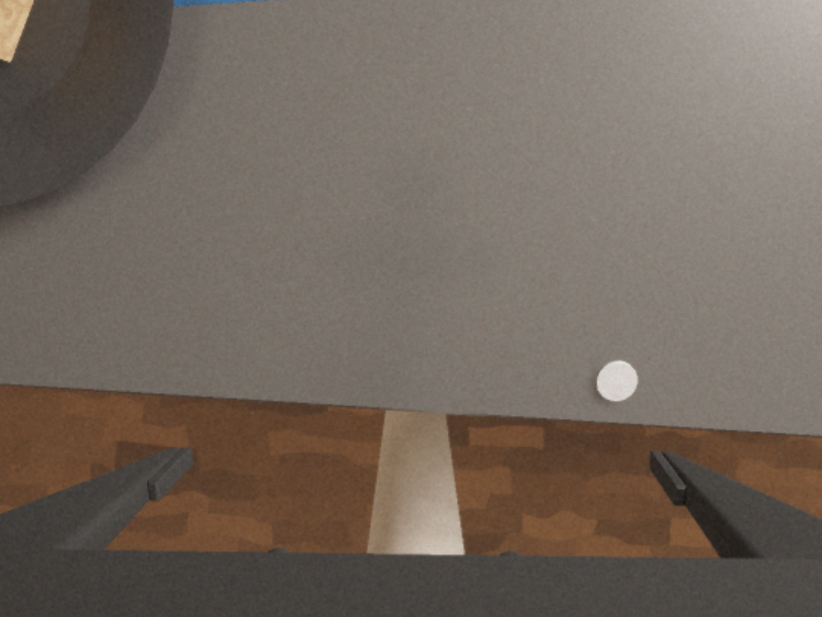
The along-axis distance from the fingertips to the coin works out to 18 cm.
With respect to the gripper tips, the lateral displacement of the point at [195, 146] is 12 cm to the left.
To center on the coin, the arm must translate right.
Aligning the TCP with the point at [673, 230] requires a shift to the right.
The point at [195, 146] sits 30 cm from the camera.
